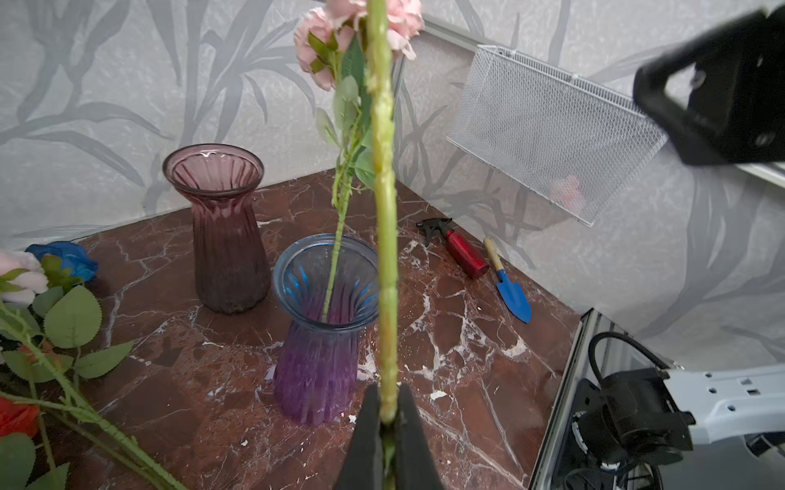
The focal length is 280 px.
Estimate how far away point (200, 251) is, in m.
0.35
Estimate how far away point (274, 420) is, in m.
0.34
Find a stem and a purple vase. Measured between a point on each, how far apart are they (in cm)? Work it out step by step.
Stem: pixel (380, 55), depth ≈ 6.3 cm
Purple vase: pixel (214, 174), depth ≈ 34.0 cm
Offset across the image ≈ 22.0 cm
Depth offset = 34.0 - 6.3 = 27.7 cm
Total distance = sqrt(offset across the image^2 + depth offset^2) = sqrt(22.0^2 + 27.7^2) = 35.4 cm
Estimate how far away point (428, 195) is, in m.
0.86
